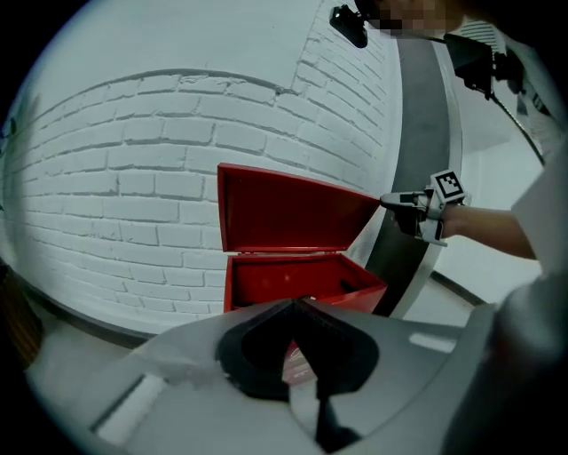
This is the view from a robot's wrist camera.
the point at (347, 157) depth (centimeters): 36.3
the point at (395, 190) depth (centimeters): 41.4
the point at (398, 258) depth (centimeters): 39.8
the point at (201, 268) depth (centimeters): 32.9
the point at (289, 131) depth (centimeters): 28.9
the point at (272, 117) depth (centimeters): 26.5
